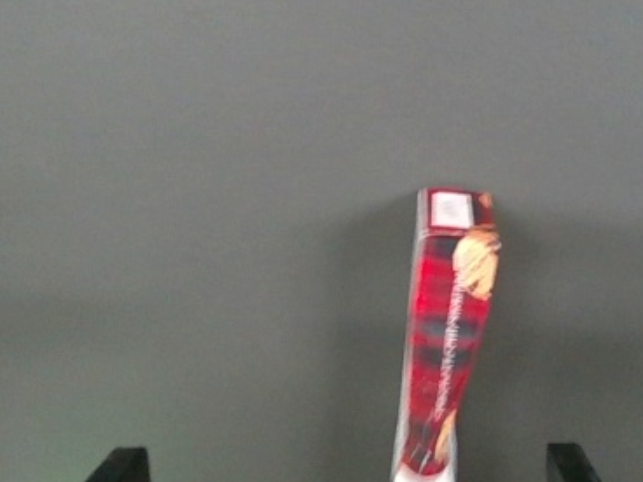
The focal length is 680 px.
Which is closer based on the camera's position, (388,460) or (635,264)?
(635,264)

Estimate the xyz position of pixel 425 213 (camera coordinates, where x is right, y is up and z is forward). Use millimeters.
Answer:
(62, 16, 397)

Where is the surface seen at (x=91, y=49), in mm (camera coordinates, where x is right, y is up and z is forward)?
(-139, 117, 428)

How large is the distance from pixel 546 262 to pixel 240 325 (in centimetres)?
21.4

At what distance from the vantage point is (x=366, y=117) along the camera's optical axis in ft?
1.386

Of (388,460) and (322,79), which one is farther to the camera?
(388,460)

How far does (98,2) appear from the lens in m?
0.418

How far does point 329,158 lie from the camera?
43.3 centimetres

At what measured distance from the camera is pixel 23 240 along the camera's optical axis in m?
0.472

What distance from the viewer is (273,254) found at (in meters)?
0.460

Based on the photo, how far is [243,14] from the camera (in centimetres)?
41.0

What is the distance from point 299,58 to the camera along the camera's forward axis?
0.415m

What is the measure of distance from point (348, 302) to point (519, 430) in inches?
6.36

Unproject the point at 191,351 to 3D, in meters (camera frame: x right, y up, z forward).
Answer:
(-0.090, -0.078, 0.490)

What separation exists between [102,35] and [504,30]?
0.243 metres

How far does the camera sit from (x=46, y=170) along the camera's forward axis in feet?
1.490

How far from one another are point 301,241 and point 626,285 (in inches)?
8.78

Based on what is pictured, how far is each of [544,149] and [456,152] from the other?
2.19 inches

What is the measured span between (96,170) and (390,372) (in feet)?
0.789

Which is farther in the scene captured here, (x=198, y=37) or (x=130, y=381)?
(x=130, y=381)

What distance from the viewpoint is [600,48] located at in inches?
15.53
